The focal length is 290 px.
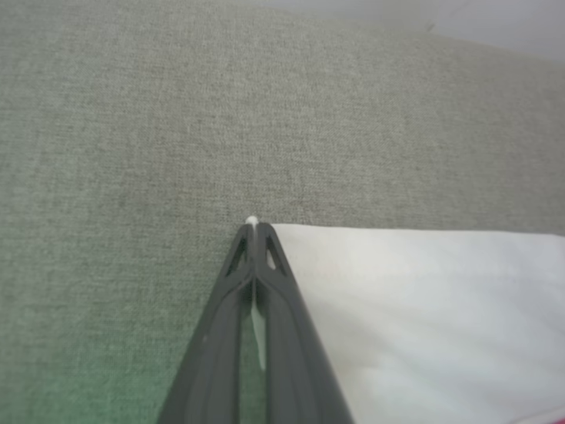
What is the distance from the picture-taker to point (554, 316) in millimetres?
121

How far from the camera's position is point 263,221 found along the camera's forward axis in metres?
0.099

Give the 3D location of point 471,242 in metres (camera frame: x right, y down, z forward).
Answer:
(0.078, 0.013, 0.124)

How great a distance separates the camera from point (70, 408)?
68 millimetres

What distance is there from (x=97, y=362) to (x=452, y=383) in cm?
11.7

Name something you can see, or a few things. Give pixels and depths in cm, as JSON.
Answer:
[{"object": "white sleeve", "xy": [433, 306], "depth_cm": 10.8}]

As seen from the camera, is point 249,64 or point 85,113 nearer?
point 85,113

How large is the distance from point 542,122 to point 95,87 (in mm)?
228

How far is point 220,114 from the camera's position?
11.1 centimetres

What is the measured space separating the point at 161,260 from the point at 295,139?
0.068 m

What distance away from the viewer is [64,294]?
77 mm

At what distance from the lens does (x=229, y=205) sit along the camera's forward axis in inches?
3.88

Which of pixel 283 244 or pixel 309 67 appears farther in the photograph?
pixel 309 67

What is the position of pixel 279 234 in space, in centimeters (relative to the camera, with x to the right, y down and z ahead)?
(-0.1, 0.8, 10.1)

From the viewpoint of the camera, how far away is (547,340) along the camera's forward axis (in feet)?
0.379

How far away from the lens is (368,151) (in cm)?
12.3

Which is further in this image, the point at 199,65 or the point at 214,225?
the point at 199,65

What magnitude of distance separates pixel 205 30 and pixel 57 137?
0.268 feet
